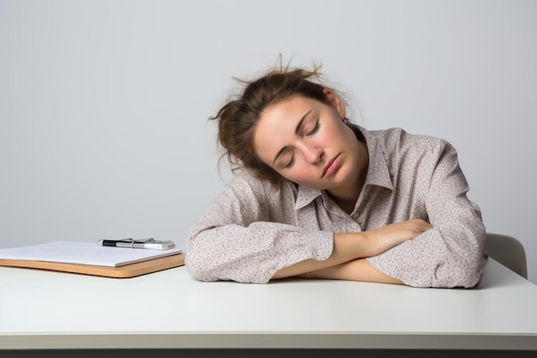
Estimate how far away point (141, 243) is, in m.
1.66
